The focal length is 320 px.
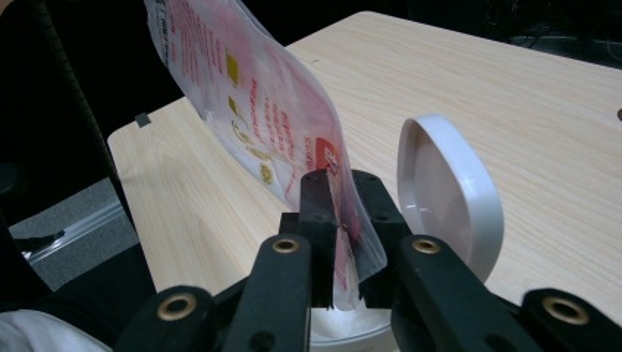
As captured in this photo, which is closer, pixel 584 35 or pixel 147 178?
pixel 147 178

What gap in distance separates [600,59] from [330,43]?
57.44 inches

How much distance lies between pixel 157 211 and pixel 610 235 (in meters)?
0.457

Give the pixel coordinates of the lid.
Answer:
[448,194]

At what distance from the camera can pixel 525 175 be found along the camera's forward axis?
0.322m

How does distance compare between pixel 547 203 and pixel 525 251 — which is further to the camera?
pixel 547 203

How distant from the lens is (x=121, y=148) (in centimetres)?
51.2

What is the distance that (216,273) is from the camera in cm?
31.3

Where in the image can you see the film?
[279, 125]

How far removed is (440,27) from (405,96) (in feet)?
4.302

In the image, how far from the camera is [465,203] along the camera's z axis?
0.108m

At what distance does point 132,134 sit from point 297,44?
35.9 cm

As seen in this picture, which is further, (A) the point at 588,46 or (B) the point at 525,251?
(A) the point at 588,46

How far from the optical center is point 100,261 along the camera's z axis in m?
1.146

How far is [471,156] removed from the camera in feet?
0.380

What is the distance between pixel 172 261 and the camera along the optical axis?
33.4 centimetres

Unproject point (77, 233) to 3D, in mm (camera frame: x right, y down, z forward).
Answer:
(-920, 230, 1246)

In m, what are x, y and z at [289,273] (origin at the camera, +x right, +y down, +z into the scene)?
(-0.004, 0.019, 0.060)

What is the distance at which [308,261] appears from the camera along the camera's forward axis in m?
0.064
